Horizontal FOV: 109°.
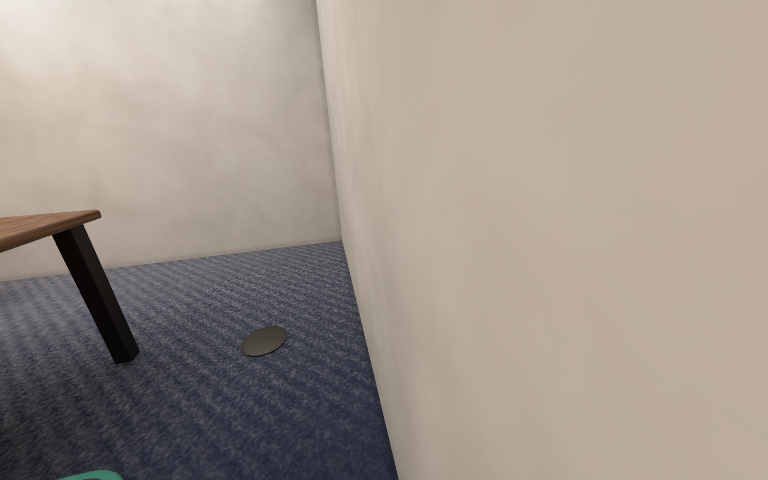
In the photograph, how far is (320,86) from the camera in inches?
90.04

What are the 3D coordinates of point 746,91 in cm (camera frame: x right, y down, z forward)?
(9.3, -3.8, 7.1)

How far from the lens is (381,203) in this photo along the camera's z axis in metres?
0.56

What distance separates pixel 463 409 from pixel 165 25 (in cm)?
288.9

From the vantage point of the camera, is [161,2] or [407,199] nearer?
[407,199]

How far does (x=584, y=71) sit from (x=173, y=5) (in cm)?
286.6

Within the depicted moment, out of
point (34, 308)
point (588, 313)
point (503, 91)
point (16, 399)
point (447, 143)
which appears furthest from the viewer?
point (34, 308)

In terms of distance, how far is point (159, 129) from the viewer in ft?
7.04

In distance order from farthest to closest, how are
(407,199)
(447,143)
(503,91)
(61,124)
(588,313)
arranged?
(61,124) > (407,199) > (447,143) > (503,91) > (588,313)

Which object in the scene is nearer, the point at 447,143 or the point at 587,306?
the point at 587,306

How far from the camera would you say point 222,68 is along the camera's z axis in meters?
2.11

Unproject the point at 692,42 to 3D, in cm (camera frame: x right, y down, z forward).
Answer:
(8.9, -5.7, 8.0)

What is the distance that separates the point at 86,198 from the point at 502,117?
317.7 cm

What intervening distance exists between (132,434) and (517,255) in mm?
1438

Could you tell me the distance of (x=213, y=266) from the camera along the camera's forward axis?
2321 mm

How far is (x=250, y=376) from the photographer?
1.20m

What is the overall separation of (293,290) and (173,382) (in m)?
0.80

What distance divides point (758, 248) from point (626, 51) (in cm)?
7.4

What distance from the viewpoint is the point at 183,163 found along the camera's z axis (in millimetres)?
2254

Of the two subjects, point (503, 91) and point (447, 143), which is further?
point (447, 143)

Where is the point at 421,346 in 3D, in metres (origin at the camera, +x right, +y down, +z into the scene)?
(0.054, 0.154, 0.399)

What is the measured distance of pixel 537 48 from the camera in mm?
134

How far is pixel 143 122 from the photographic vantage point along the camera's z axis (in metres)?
2.11
